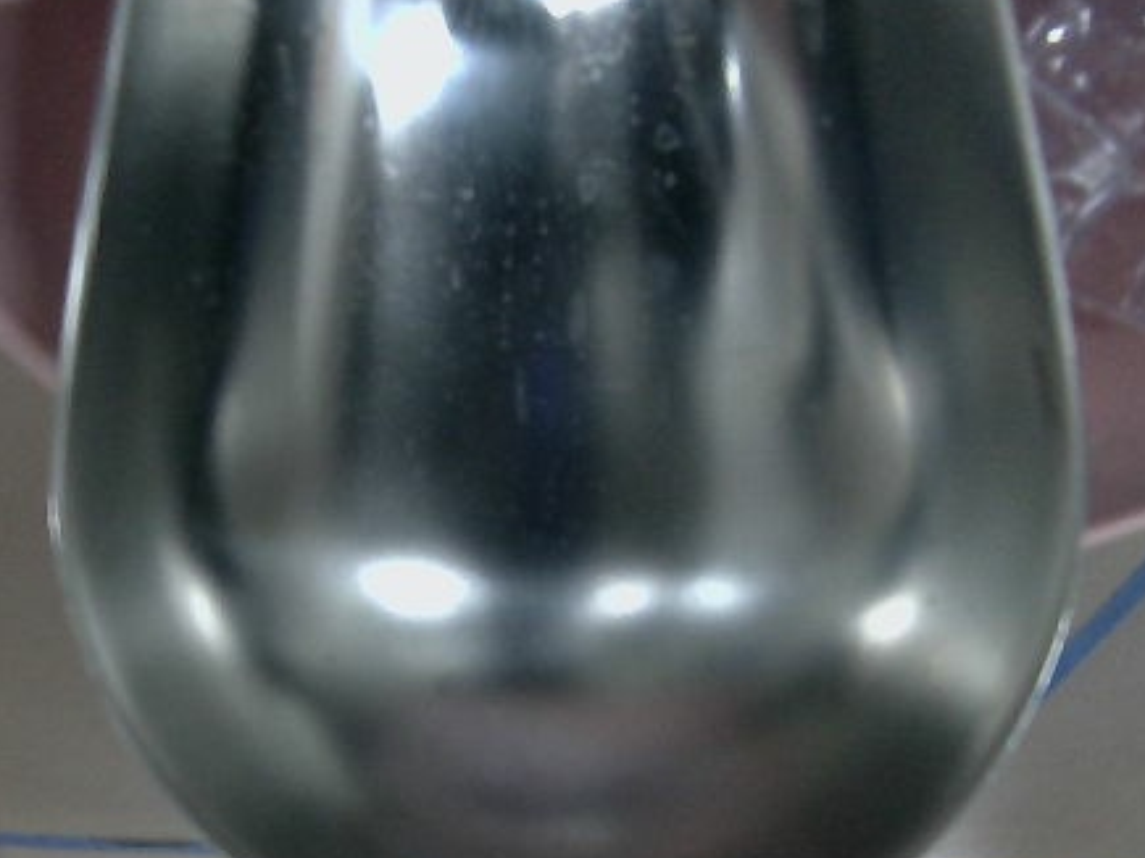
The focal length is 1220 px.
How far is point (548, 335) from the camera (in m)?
0.102
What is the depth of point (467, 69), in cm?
10.3
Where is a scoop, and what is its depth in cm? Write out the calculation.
Location: (567, 511)
Opposite edges: (59, 451), (1075, 451)
Size in pixels = 1075 − 59 = 1016 px
True size ≈ 9.0 cm
Distance = focal length × true size ÷ size in pixels = 1220 × 9.0 ÷ 1016 = 10.8 cm
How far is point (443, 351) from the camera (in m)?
0.102
